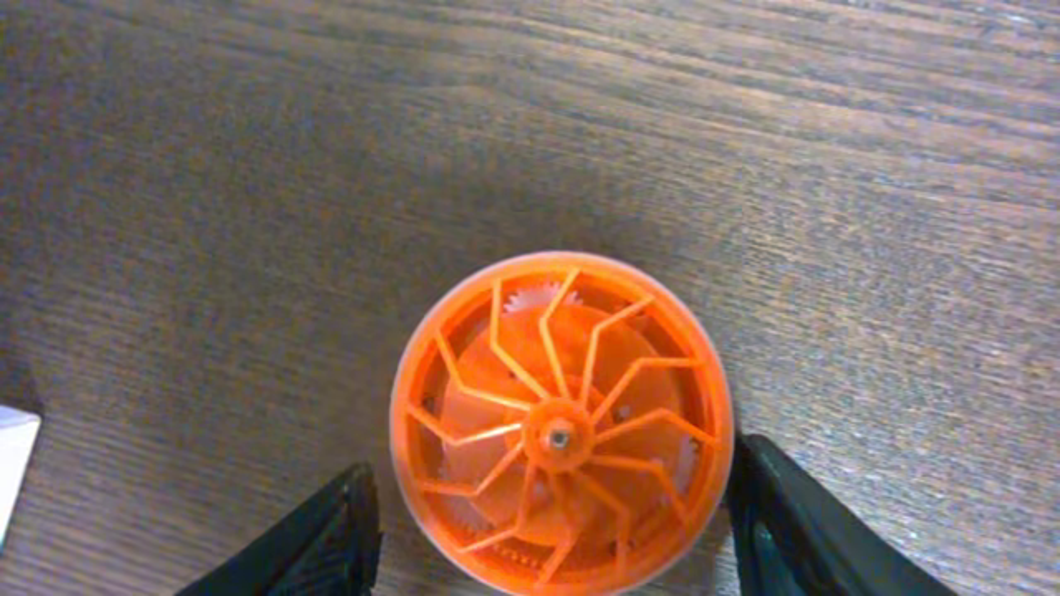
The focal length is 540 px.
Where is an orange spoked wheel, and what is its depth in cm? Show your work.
Location: (560, 411)
Endpoints: (391, 423), (732, 423)
Apparent span = 732 - 391 = 341 px
Physical span ≈ 5.2 cm
Distance = focal length × physical span / apparent span = 540 × 5.2 / 341 = 8.2 cm
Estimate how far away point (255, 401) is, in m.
0.107
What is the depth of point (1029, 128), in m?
0.102
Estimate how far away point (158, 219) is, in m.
0.111
